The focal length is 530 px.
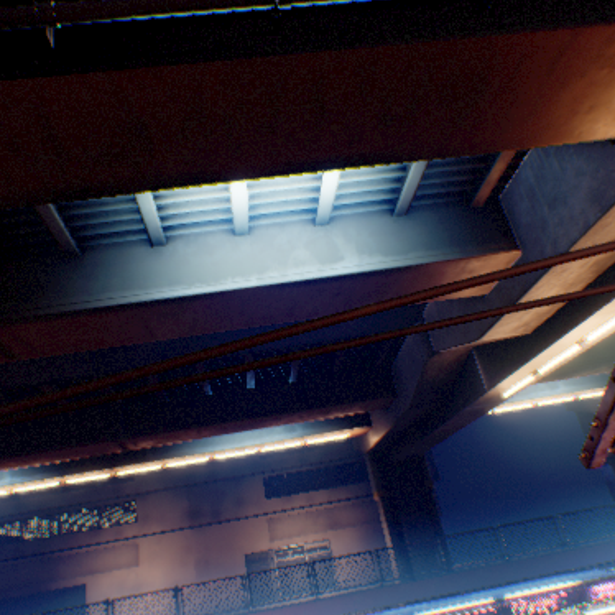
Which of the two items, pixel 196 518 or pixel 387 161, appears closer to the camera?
pixel 387 161

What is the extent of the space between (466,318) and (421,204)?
988 centimetres

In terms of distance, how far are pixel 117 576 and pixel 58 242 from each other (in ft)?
113

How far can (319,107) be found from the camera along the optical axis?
22.2ft

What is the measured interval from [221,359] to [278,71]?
1401 centimetres

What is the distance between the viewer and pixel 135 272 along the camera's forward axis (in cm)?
1067

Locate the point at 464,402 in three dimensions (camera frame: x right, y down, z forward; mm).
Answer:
(5515, 3369, 18918)

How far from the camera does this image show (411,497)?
96.6 ft

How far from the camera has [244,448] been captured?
25.9 meters

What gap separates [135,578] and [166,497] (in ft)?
18.9

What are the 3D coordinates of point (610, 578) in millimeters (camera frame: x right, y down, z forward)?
(6987, 6275, 12435)

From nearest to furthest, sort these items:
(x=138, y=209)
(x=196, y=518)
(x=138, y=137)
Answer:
(x=138, y=137), (x=138, y=209), (x=196, y=518)

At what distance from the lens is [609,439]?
3.12m

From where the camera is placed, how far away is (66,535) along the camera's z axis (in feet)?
122

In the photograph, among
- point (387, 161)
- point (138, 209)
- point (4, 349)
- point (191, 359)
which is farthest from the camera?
point (4, 349)

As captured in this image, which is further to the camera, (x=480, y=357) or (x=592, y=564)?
(x=592, y=564)

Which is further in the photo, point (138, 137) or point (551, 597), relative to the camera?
point (551, 597)

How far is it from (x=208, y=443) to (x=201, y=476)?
52.9 feet

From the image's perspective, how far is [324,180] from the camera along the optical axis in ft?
33.1

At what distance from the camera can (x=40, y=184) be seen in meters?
6.96

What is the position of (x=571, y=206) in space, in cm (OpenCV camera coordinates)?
(474, -182, 983)

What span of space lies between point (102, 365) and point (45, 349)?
6331 millimetres

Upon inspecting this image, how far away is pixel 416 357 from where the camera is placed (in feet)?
61.8
